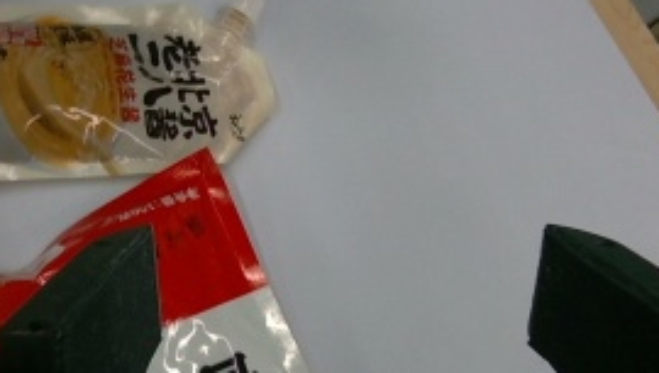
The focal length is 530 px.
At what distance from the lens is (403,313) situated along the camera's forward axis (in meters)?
0.257

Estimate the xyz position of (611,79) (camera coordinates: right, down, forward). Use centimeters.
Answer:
(20.2, -7.6, 39.5)

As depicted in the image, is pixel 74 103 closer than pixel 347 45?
Yes

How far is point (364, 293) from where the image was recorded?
0.254 metres

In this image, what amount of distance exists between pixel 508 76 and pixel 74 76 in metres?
0.263

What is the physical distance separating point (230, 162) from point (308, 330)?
0.292 feet

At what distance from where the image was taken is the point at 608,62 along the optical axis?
0.404 meters

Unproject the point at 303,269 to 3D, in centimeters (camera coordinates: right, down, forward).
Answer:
(-1.2, 3.9, 24.8)

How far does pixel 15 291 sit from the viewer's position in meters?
0.176

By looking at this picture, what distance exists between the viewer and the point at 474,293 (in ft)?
0.906

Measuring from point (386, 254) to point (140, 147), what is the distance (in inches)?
5.07

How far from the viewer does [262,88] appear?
272 millimetres

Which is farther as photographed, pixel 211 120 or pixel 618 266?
pixel 211 120

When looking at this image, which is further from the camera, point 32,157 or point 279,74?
point 279,74

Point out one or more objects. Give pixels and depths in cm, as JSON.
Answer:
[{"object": "small spouted pouch", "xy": [79, 86], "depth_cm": 22.7}]

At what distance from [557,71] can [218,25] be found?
238 mm

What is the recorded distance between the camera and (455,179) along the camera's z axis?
30.4 cm

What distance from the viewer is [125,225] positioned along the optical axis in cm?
20.7
